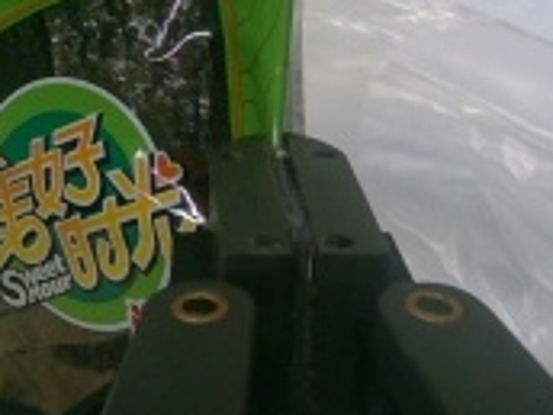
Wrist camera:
[INFO] viewer distance to the spot at pixel 551,11: 31.0 centimeters.
[INFO] viewer distance to the spot at pixel 532,82: 29.2 centimeters.
[INFO] viewer distance to the spot at pixel 471,271: 26.0 centimeters.
[INFO] viewer distance to the spot at pixel 477,371: 6.5 centimeters.
